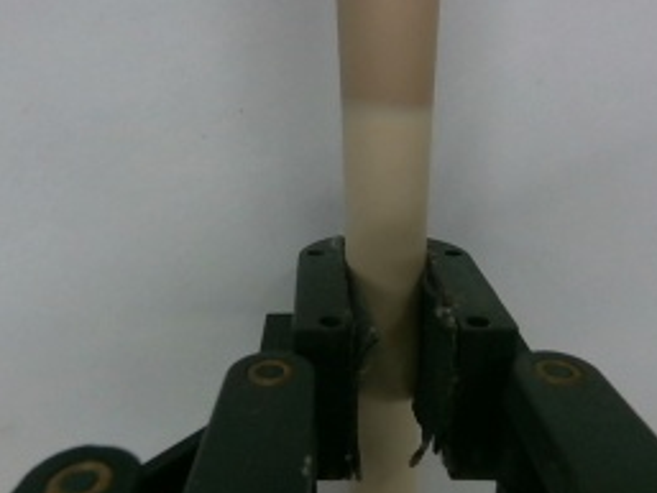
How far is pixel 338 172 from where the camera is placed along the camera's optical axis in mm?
110

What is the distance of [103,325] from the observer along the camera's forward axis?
4.30 inches

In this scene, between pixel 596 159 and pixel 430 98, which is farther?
pixel 596 159

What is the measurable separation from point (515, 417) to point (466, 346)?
11 mm

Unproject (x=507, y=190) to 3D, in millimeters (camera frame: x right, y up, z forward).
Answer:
(37, 12, 113)

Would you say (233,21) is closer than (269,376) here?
No

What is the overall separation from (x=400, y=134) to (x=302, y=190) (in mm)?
33

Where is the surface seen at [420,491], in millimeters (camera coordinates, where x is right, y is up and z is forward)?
(17, -45, 101)

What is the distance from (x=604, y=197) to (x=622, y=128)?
0.048 ft

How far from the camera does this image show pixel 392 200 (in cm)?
8.5

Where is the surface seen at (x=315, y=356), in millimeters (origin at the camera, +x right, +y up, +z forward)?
(-2, -15, 77)

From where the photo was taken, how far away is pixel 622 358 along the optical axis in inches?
4.75

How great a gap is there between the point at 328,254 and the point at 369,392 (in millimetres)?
24

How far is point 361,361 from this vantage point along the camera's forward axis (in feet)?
0.29

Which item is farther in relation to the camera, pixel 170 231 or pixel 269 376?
pixel 170 231

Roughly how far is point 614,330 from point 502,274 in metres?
0.03

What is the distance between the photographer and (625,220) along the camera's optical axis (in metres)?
0.12

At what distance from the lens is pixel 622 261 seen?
117mm

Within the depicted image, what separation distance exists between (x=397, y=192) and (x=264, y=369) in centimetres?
3.3

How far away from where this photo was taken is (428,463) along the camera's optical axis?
100 millimetres

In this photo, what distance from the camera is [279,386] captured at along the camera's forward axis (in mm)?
69
